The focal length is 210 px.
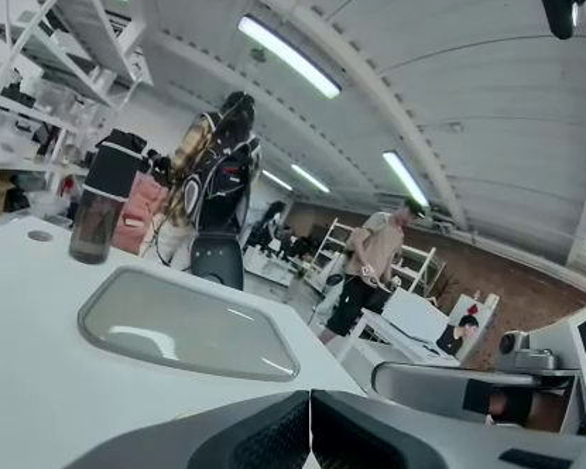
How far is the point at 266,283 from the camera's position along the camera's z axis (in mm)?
3792

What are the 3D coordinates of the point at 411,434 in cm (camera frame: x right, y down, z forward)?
(3.9, 6.4, 4.5)

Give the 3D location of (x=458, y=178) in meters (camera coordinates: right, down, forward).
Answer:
(2.354, -0.921, 2.647)

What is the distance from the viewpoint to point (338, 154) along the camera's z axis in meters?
4.233

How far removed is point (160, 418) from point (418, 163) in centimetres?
373.2

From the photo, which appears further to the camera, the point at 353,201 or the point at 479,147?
the point at 353,201

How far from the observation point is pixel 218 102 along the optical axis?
461.9cm

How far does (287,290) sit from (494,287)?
3.656 metres

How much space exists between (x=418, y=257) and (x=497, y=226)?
1.515 m

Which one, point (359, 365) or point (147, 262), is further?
point (359, 365)

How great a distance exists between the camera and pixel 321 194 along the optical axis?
5.768 meters

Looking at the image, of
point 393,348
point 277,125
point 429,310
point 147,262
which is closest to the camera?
point 147,262

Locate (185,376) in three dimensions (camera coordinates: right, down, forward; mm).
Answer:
(-144, 176, 223)

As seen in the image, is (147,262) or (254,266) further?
(254,266)

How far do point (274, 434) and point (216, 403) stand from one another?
0.212 meters

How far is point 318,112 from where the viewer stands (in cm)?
343.2

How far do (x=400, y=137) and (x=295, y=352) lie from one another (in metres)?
3.255

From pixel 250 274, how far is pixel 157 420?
3.764 m

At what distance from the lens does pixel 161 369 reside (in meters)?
0.214

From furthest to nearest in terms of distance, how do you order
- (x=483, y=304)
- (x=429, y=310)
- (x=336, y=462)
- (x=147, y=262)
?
(x=483, y=304)
(x=429, y=310)
(x=147, y=262)
(x=336, y=462)

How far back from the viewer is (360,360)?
2.064m

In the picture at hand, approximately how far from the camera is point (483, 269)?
2.795m

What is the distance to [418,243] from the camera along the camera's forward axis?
156.24 inches
